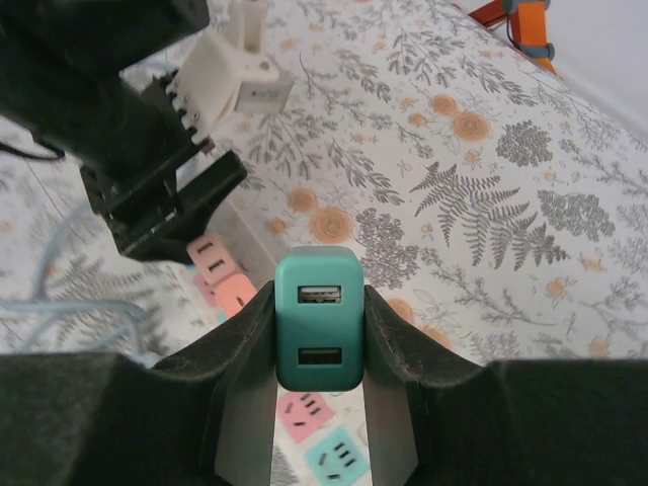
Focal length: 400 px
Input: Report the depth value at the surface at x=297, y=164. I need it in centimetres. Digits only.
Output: 43
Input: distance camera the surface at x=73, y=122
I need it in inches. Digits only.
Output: 8
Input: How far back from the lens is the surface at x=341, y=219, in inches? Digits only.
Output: 16
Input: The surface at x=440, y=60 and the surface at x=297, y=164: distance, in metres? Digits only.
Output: 0.23
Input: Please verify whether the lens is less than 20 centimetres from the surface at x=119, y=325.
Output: no
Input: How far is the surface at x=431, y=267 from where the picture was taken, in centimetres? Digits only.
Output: 37
